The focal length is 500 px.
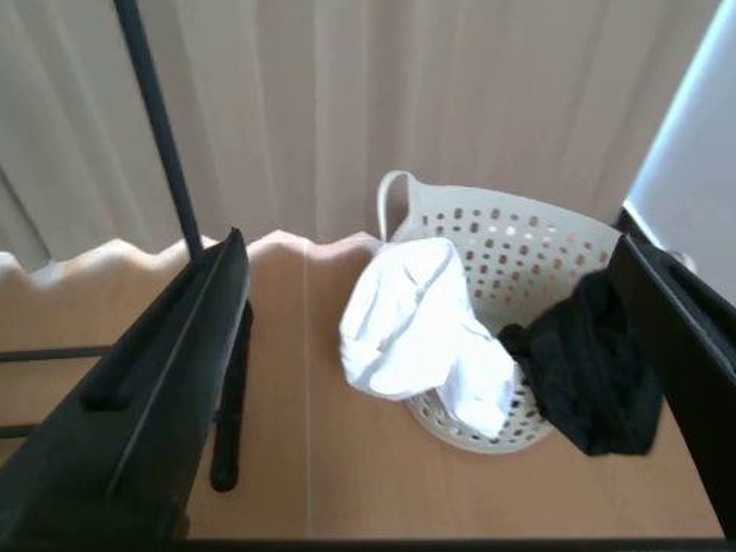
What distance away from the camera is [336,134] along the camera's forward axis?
1045mm

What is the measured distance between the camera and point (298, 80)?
0.962 metres

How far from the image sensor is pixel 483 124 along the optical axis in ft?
3.482

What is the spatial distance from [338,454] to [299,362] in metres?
0.214

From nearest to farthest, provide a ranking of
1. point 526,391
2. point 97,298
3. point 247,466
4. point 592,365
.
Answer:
point 592,365
point 526,391
point 247,466
point 97,298

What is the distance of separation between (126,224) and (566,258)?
944mm

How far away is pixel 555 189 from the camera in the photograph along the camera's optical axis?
1.213 metres

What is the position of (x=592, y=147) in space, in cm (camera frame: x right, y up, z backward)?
(52.7, 30.0, -113.6)

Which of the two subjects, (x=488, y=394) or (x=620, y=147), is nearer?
(x=488, y=394)

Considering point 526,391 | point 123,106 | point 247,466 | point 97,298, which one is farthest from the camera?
point 97,298

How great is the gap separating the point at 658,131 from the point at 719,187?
21.7 cm

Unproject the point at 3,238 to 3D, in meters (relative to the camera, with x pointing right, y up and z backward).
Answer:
(-0.772, 0.080, -1.090)

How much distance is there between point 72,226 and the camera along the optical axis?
3.721 ft

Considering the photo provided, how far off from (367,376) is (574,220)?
0.473m

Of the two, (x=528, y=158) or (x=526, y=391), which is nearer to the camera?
(x=526, y=391)

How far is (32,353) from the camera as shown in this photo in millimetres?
989

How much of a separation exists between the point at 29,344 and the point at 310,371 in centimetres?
57.6

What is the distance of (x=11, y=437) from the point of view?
0.879m

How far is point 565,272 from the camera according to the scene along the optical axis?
0.920 meters

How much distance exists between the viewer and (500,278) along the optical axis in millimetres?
1012

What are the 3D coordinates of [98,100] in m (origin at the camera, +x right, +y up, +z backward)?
(-0.493, 0.322, -0.935)

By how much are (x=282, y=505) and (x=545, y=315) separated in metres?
0.517

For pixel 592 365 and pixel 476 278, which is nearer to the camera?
pixel 592 365
